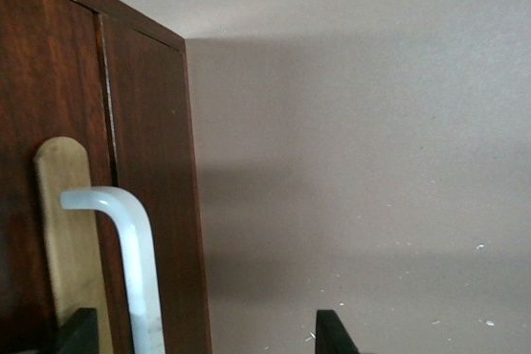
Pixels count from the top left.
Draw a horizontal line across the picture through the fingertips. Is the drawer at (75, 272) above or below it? Above.
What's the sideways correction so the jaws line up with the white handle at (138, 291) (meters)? Left: 0.023 meters.
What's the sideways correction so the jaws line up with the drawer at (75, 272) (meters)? Left: 0.051 meters.
